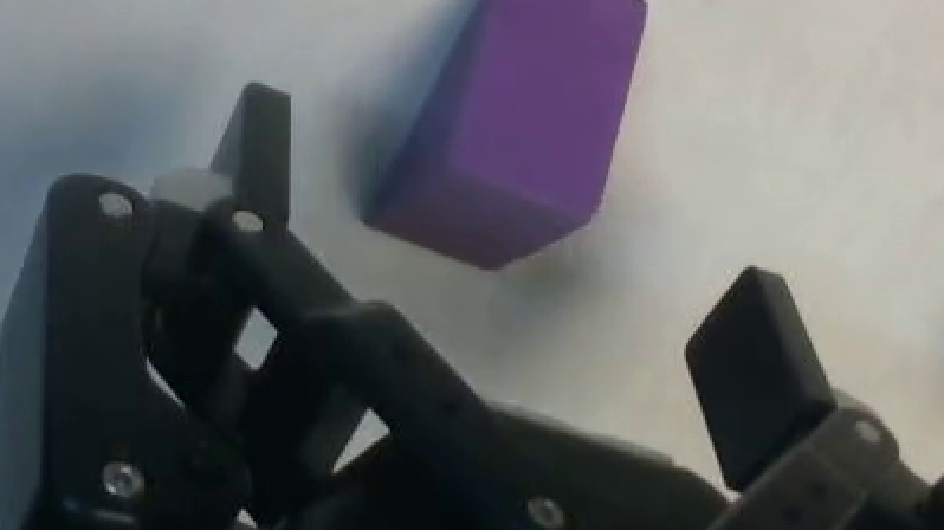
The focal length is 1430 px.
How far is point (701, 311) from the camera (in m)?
0.289
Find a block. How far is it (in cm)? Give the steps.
Pixel: (502, 169)
Edges: (438, 76), (609, 161)
Apparent size = √((609 − 438)² + (161 − 76)²) = 191 px
Actual size ≈ 3.4 cm
Depth = focal length × actual size ÷ apparent size = 1430 × 3.4 ÷ 191 = 25.5 cm
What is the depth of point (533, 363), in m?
0.295
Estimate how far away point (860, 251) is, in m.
0.282
